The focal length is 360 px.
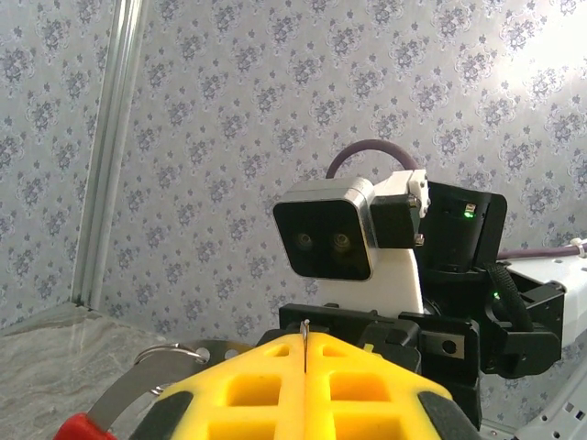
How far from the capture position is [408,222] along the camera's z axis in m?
0.157

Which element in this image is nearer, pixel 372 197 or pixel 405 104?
pixel 372 197

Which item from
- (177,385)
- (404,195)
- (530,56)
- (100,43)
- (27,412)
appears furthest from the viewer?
(100,43)

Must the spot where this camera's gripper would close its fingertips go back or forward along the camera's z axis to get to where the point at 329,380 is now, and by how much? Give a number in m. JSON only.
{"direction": "back", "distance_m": 0.024}

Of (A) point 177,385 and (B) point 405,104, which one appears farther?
(B) point 405,104

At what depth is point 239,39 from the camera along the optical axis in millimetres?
685

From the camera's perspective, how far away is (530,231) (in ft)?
2.090

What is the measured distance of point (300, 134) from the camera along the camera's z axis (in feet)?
2.253

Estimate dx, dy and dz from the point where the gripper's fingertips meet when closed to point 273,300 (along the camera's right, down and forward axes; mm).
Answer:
(-50, 126, 637)

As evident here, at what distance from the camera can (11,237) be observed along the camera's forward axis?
596 millimetres

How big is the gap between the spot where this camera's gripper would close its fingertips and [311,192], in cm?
8.9

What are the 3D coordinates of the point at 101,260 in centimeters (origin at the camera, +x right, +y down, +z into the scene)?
(-42.9, 8.8, 77.9)

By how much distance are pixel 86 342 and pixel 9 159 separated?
32.2cm

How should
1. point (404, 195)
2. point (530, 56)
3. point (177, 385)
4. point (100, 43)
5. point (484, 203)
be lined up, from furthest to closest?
1. point (100, 43)
2. point (530, 56)
3. point (484, 203)
4. point (404, 195)
5. point (177, 385)

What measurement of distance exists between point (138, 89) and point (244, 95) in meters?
0.227

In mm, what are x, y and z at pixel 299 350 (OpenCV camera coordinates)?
(0, 29, 79)

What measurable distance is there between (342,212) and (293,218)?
25mm

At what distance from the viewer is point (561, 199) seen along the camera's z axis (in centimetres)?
62.3

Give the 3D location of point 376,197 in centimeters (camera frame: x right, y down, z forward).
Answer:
(3.6, -1.1, 16.4)

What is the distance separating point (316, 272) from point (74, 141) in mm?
679

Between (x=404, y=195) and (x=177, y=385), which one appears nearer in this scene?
(x=177, y=385)

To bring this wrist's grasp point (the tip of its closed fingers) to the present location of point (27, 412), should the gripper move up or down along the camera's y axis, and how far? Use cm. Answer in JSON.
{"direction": "down", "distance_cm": 20.7}

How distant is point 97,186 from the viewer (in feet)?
2.432

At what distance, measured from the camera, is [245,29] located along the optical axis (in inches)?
26.82

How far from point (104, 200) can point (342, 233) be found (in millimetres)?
730

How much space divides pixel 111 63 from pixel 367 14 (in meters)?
0.500

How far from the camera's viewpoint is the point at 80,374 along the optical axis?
535 millimetres
